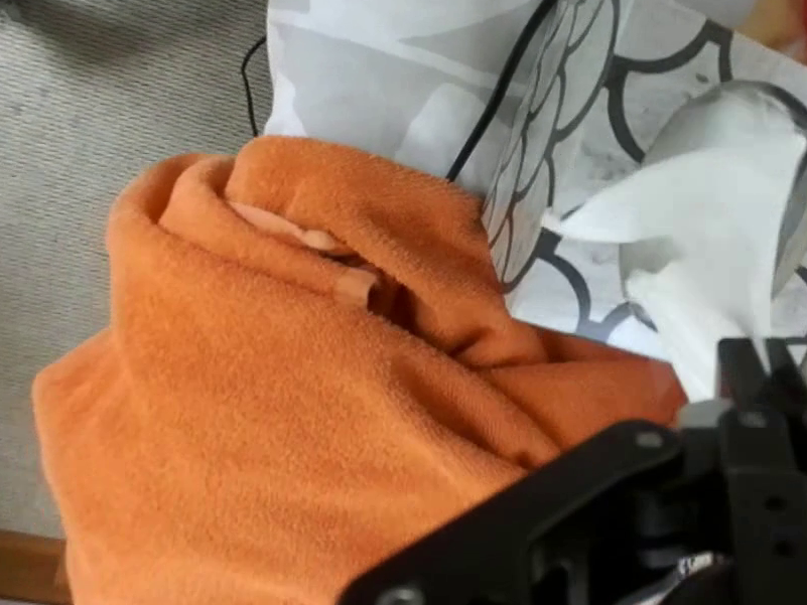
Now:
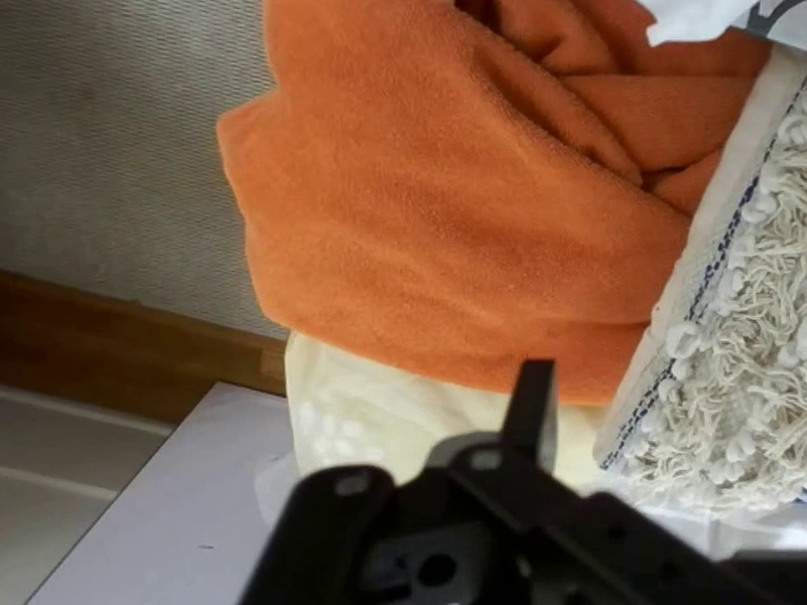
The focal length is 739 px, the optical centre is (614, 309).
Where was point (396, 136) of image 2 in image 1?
[290, 457]
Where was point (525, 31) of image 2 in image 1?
[448, 330]
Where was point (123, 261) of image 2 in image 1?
out of view
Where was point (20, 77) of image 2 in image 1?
out of view
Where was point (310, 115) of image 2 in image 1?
[175, 429]
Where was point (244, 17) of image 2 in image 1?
[64, 182]
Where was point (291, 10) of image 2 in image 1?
[155, 298]
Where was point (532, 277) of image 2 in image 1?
hidden
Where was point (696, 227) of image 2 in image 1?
hidden
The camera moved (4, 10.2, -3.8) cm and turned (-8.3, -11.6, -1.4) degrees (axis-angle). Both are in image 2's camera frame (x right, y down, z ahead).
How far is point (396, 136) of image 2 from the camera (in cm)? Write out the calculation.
Same point in image 1: (290, 457)
Lens distortion: small
Corrected for the turn = (290, 457) rotated by (8.3, 11.6, 1.4) degrees = (458, 336)
Disparity in y = 336 - 136 = 200 px
Pixels from centre = 336 - 309 = 27 px
Depth = (focal length * move down - pixels from centre * move ahead) / disparity = (739 * 10.2 - 27 * (-3.8)) / 200 = (7537.8 - (-102.6)) / 200 = 7640.4 / 200 = 38.2 cm
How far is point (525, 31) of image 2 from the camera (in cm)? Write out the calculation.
Same point in image 1: (448, 330)
Lens distortion: small
Corrected for the turn = (448, 330) rotated by (8.3, 11.6, 1.4) degrees = (601, 221)
Disparity in y = 221 - 31 = 190 px
Pixels from centre = 221 - 309 = -88 px
Depth = (focal length * move down - pixels from centre * move ahead) / disparity = (739 * 10.2 - (-88) * (-3.8)) / 190 = (7537.8 - 334.4) / 190 = 7203.4 / 190 = 37.9 cm
